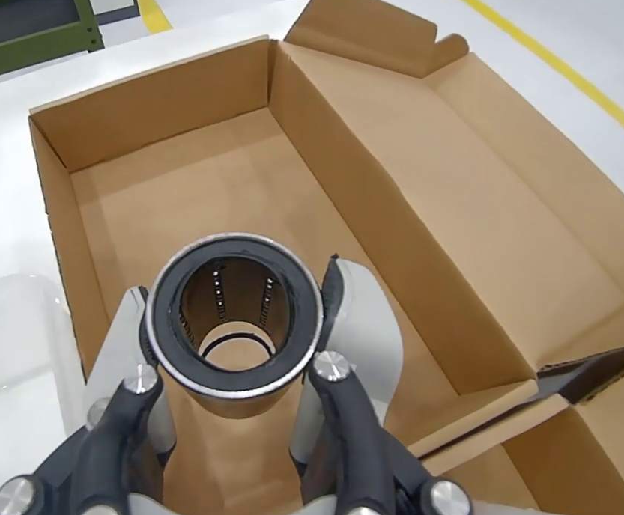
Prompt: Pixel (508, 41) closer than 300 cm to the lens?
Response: yep

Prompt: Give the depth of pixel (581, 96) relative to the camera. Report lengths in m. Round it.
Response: It's about 1.58 m away.

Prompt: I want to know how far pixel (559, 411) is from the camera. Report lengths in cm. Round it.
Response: The camera is 19 cm from pixel (559, 411).

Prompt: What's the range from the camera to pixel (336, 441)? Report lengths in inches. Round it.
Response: 3 in from the camera.

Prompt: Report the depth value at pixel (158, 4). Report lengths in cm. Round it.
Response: Looks like 159 cm.

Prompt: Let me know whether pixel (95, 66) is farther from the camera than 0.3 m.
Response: yep

